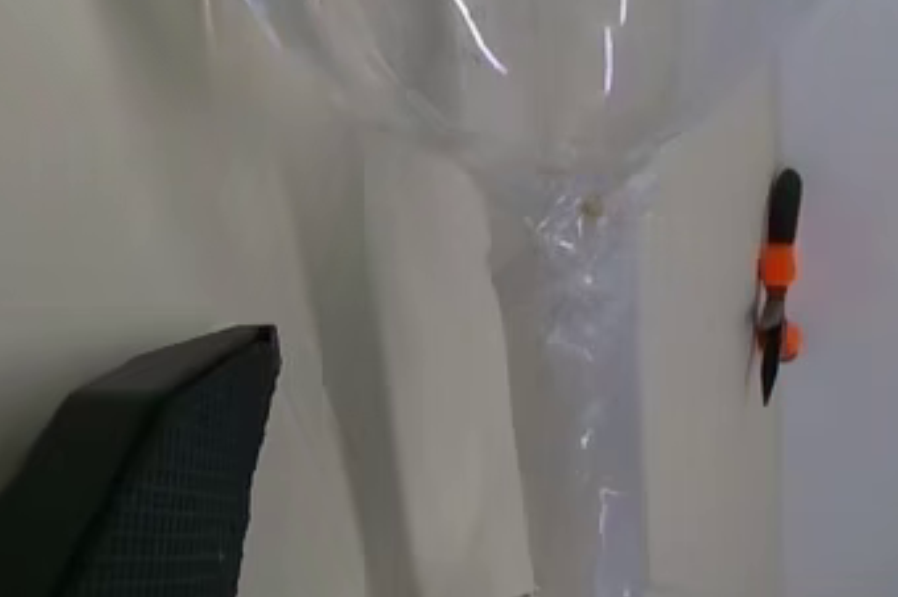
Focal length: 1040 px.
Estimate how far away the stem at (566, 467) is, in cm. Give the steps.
Physical size ~ 1.3 cm
Endpoints: (520, 469), (642, 465)
Size in pixels = sqrt((642 - 520)**2 + (469 - 465)**2) = 122 px
Depth = focal length * physical size / size in pixels = 1040 * 1.3 / 122 = 11.1 cm
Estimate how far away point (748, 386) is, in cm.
52.2
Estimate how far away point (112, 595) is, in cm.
6.4
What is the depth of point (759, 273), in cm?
51.9
